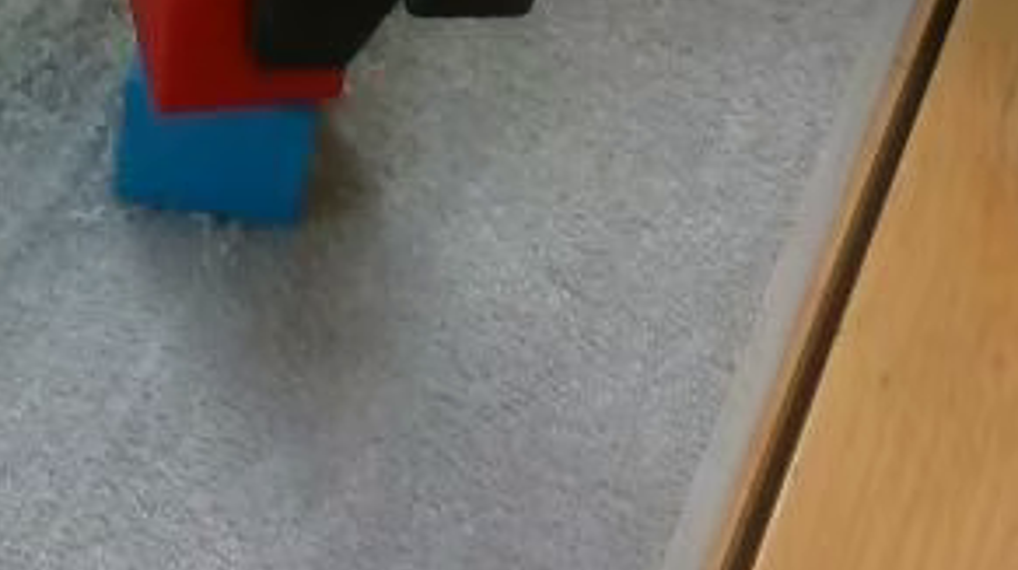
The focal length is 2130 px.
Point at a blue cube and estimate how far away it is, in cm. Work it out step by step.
Position in the image: (236, 162)
Opposite edges: (120, 129), (308, 169)
Apparent span = sqrt((308 - 120)^2 + (169 - 129)^2) = 192 px
Physical span ≈ 4.2 cm
Depth = focal length * physical span / apparent span = 2130 * 4.2 / 192 = 46.6 cm
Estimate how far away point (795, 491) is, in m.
0.433
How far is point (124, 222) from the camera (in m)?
0.471
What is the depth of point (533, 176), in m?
0.485
